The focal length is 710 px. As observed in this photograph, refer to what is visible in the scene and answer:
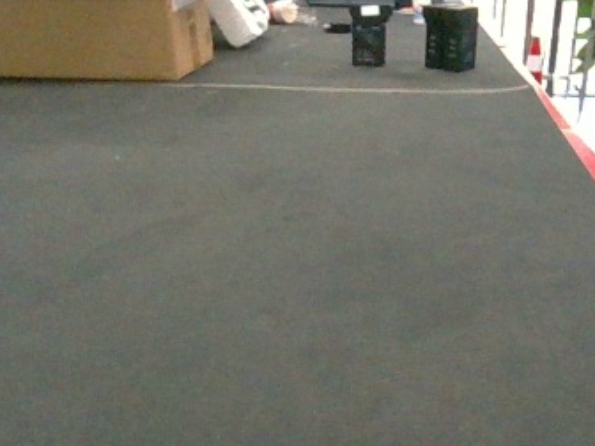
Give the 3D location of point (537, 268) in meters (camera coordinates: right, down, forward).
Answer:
(0.224, 0.042, 0.643)

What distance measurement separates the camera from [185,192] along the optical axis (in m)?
0.88

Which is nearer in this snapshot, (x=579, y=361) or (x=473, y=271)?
(x=579, y=361)

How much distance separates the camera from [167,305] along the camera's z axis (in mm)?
602

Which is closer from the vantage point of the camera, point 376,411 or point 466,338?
point 376,411

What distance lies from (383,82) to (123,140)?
59.1 centimetres

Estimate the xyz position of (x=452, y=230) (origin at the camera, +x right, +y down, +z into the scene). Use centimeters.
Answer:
(16.3, 0.9, 73.9)

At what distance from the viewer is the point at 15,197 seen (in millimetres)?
881

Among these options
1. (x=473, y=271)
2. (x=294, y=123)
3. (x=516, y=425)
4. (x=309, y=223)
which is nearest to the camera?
(x=516, y=425)

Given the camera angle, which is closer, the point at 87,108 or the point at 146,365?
the point at 146,365

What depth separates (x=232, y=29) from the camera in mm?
1917

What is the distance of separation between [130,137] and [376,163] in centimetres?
38.9

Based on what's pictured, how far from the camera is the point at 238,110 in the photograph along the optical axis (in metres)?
1.27

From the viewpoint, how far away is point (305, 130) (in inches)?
44.60

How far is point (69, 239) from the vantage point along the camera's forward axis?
0.75 meters

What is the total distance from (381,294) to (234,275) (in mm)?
139

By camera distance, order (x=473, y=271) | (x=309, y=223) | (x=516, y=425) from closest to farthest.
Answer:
(x=516, y=425) < (x=473, y=271) < (x=309, y=223)

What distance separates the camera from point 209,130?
1.15m

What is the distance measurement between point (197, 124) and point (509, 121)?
1.656 feet

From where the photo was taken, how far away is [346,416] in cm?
44.2

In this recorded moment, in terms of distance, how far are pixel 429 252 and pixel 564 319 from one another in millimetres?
171

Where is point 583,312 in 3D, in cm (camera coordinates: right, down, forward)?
(23.5, 7.3, 55.8)

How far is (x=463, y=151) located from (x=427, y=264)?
39.2cm
